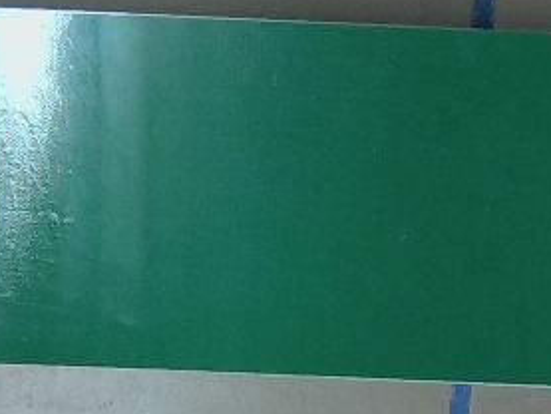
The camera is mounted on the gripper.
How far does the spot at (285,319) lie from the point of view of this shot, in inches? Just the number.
15.4
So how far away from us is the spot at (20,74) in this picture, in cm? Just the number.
39.8
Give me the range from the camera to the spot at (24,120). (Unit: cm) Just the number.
40.0
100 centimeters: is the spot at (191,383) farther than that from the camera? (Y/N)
N.
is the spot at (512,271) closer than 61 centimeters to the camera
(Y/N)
Y.
